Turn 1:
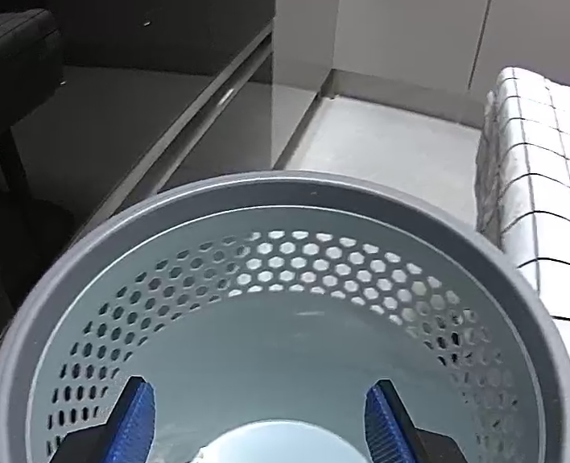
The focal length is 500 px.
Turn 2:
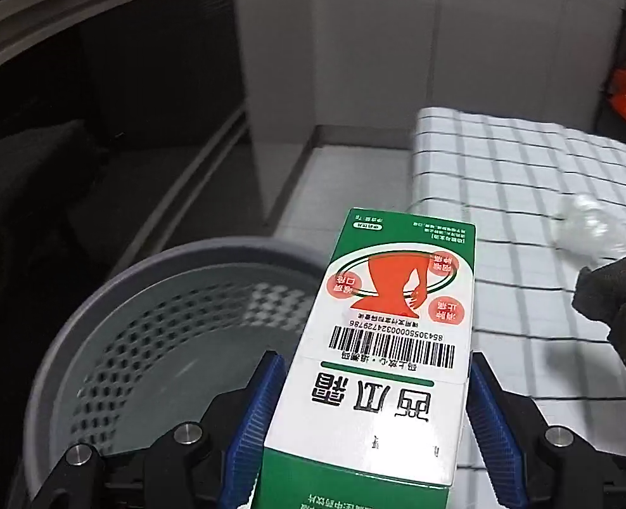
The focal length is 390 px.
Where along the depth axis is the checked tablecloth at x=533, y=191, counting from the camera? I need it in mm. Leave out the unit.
345
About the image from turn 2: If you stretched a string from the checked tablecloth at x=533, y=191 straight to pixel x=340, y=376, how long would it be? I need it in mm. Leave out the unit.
337
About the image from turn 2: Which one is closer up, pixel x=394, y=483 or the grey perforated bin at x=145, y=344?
pixel x=394, y=483
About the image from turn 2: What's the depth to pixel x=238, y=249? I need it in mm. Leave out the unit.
284
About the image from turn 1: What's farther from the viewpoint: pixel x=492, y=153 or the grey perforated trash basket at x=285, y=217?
pixel x=492, y=153
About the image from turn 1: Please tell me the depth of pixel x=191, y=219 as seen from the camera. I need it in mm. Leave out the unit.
281
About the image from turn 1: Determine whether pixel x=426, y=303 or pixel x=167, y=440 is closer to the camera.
pixel x=426, y=303
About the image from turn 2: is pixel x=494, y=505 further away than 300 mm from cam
No
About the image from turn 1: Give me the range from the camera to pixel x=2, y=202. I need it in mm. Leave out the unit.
263
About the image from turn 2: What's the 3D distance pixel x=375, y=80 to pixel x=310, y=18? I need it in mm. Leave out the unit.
274
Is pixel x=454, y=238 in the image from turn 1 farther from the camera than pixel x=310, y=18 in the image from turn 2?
No
